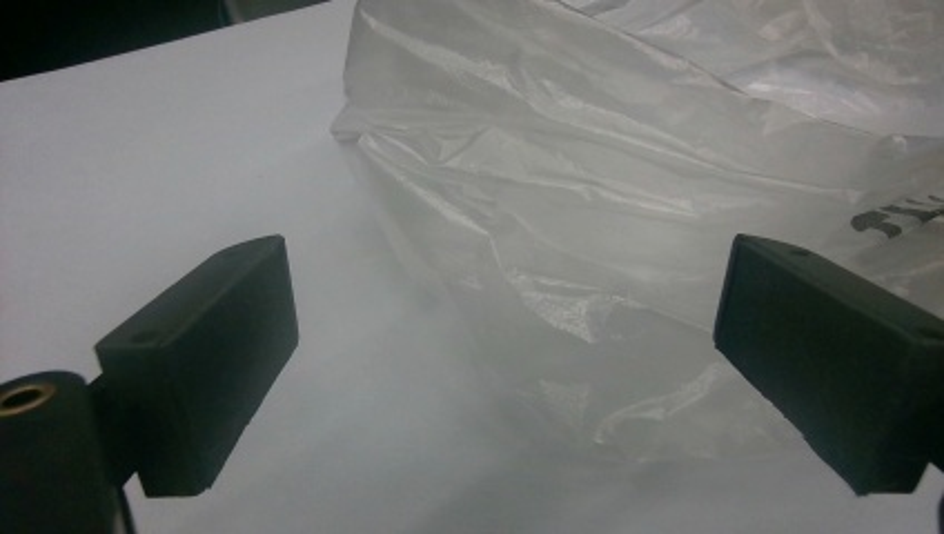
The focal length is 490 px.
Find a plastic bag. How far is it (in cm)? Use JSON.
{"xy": [568, 163], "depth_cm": 13.8}
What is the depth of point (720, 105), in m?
0.12
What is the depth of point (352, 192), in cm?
22.8
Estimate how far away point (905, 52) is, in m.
0.25
